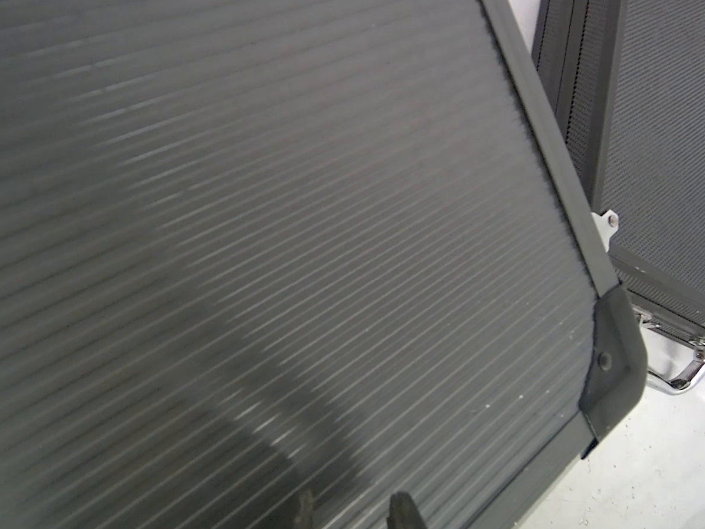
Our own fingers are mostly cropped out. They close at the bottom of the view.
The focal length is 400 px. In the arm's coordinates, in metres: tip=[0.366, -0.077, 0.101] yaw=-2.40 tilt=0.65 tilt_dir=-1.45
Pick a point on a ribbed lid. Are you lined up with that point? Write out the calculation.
Ribbed lid: pixel (180, 175)
Where the gripper would land if it went straight down: (320, 500)
Gap right in the image ~ -0.033 m
Gap up in the image ~ 0.075 m
Image right, in the arm's axes = (cos(yaw), sin(yaw)) = (cos(-2.40), sin(-2.40)) = (-0.737, -0.675)
Image up, in the arm's axes = (-sin(yaw), cos(yaw)) = (0.675, -0.737)
Move = gap right * image right + gap up * image up = -0.033 * (-0.737, -0.675) + 0.075 * (0.675, -0.737) = (0.075, -0.033) m
New position = tip + move = (0.366, -0.077) + (0.075, -0.033) = (0.441, -0.110) m
Distance to move = sqrt(0.075**2 + (-0.033)**2) = 0.082 m
Lined up (within 0.02 m)? 0.082 >= 0.02, so no
